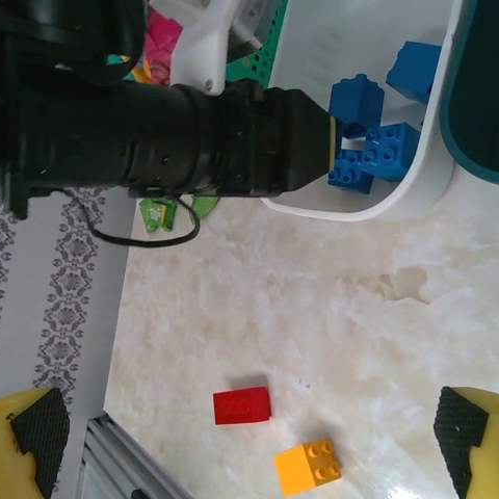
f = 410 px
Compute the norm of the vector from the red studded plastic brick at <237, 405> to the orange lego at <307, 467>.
Around 106 mm
